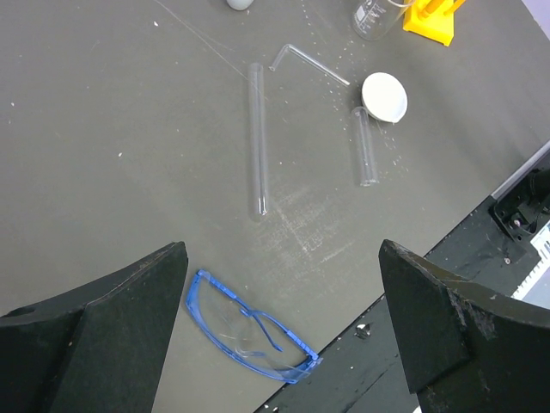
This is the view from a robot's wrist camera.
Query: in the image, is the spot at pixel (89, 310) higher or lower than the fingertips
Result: The spot at pixel (89, 310) is lower in the image.
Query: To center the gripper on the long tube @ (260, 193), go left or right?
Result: Looks like left.
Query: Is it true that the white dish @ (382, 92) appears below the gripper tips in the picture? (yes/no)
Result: No.
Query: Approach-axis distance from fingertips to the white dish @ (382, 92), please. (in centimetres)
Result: About 30.6 centimetres.
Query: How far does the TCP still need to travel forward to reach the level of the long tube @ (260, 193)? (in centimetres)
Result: 16.9 centimetres in the pointing direction.
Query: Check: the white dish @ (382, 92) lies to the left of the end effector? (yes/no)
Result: no
